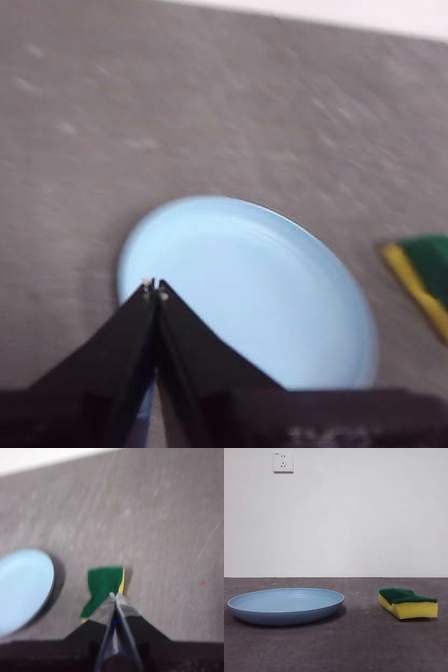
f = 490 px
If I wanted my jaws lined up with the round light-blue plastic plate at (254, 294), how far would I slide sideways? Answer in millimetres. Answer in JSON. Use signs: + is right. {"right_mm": 80}
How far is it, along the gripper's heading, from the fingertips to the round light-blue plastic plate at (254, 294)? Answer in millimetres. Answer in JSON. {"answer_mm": 225}
